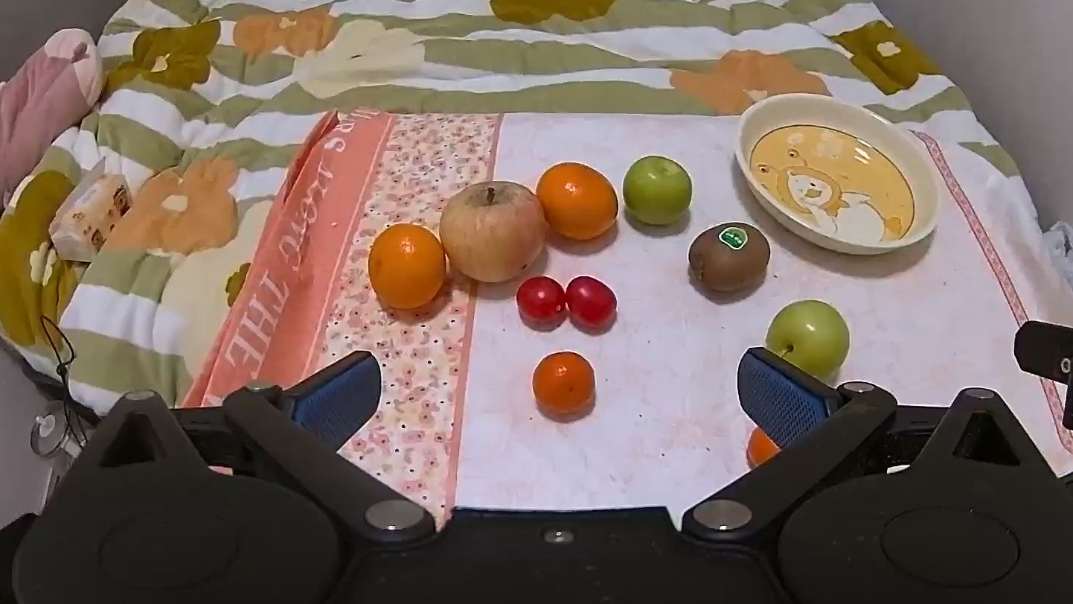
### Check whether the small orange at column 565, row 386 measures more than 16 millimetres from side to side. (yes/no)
Yes.

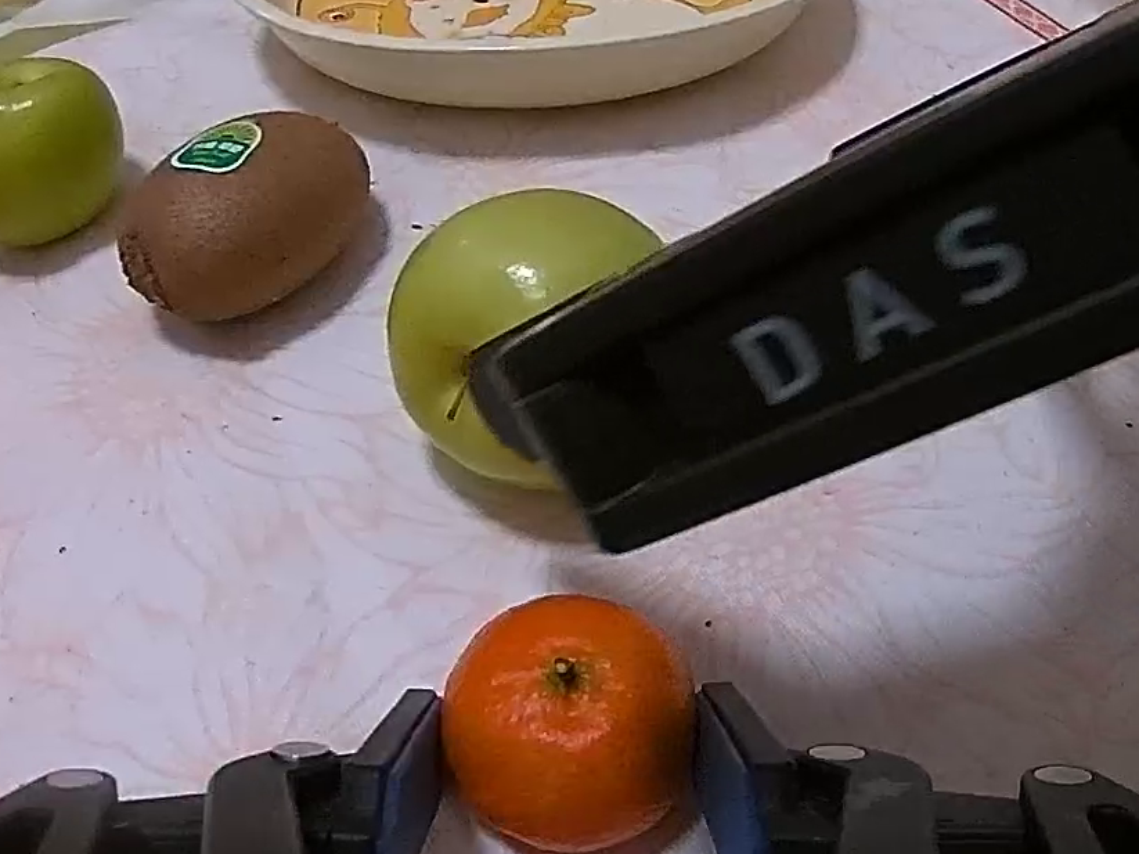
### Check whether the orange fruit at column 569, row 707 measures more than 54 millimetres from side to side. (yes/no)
No.

